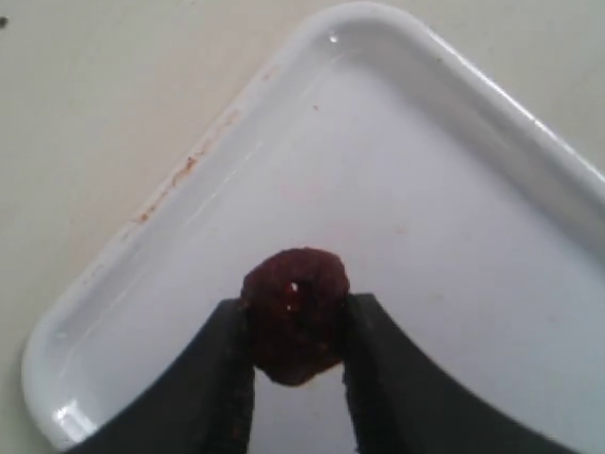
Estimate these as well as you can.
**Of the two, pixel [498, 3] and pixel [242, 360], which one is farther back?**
pixel [498, 3]

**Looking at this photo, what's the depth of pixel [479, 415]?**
around 72 mm

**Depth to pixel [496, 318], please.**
around 181 mm

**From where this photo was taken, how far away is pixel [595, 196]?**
around 173 mm

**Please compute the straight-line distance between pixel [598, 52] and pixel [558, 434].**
around 126 mm

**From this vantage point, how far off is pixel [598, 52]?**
around 175 mm

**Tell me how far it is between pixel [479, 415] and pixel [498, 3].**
around 152 mm

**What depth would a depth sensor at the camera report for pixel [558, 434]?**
around 182 mm

